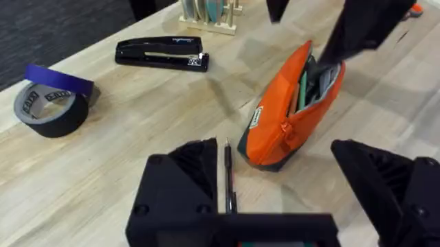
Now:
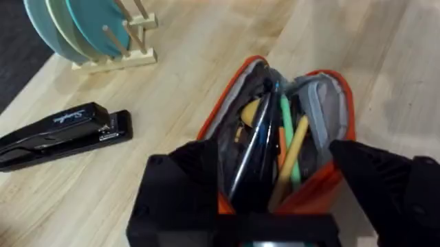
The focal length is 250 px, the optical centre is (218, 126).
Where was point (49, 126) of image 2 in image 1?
[168, 41]
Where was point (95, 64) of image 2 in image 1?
[195, 21]
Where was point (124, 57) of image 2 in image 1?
[216, 24]
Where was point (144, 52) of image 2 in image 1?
[230, 26]
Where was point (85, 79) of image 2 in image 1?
[184, 29]
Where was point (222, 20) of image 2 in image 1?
[284, 26]
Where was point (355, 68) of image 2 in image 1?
[359, 80]
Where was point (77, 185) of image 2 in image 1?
[163, 86]
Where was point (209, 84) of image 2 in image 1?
[265, 59]
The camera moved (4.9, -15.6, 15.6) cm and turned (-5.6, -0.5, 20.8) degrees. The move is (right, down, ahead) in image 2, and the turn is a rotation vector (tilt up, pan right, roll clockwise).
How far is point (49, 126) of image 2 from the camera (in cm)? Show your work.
Match in image 1: (168, 41)
Lens distortion: small
Without the rotation = (168, 41) rotated by (5.6, 0.5, -20.8) degrees = (136, 38)
Disparity in y = 38 - 126 = -88 px
Pixels from centre = 38 - 126 = -88 px
Depth = (focal length * move down - pixels from centre * move ahead) / disparity = (250 * (-15.6) - (-88) * 15.6) / (-88) = (-3900 - (-1372.8)) / (-88) = -2527.2 / (-88) = 28.7 cm
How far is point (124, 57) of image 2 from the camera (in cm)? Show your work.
Match in image 1: (216, 24)
Lens distortion: small
Without the rotation = (216, 24) rotated by (5.6, 0.5, -20.8) degrees = (176, 2)
Disparity in y = 2 - 57 = -55 px
Pixels from centre = 2 - 126 = -124 px
Depth = (focal length * move down - pixels from centre * move ahead) / disparity = (250 * (-15.6) - (-124) * 15.6) / (-55) = (-3900 - (-1934.4)) / (-55) = -1965.6 / (-55) = 35.7 cm
